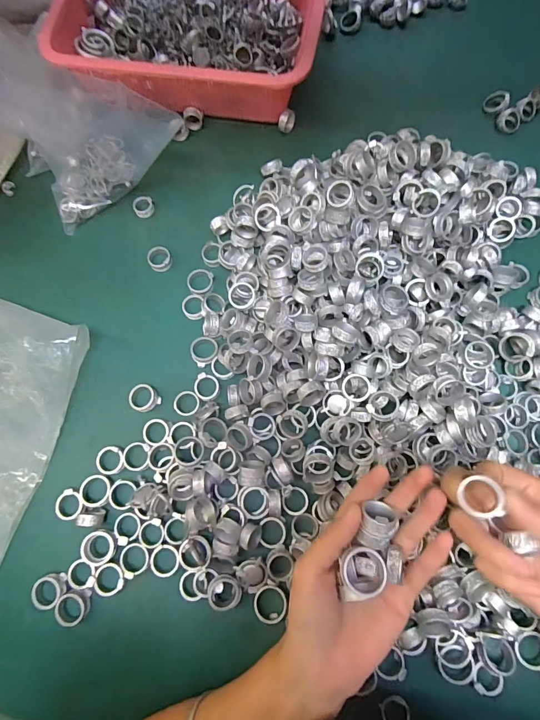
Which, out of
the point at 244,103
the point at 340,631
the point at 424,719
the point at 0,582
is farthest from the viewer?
the point at 244,103

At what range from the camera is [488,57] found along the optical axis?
50.1cm

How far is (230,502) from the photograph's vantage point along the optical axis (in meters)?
0.341

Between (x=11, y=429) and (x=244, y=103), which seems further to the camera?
(x=244, y=103)

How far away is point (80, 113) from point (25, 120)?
6.6cm

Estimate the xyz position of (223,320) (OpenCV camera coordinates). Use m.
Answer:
(-0.047, -0.039, 0.379)

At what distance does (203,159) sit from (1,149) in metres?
0.235

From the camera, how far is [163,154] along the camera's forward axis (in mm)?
457

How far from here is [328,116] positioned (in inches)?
18.61

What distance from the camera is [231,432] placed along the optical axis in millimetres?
355

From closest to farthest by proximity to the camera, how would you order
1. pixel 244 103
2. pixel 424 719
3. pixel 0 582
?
1. pixel 424 719
2. pixel 0 582
3. pixel 244 103

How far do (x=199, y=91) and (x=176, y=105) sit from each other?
0.033m

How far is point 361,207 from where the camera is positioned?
37.3cm

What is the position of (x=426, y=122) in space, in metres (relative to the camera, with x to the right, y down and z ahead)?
(0.196, -0.297, 0.473)

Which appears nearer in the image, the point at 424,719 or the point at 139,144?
the point at 424,719

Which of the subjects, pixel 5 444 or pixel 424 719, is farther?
pixel 5 444

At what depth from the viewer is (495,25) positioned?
51.5 centimetres

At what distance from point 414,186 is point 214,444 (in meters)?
0.314

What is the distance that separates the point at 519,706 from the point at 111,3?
819mm

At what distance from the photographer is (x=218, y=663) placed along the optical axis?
0.327 meters

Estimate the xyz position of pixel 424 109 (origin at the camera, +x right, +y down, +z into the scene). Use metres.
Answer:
(0.196, -0.319, 0.481)

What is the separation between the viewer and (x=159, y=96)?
44.3 centimetres

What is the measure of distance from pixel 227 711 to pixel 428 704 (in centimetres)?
16.5
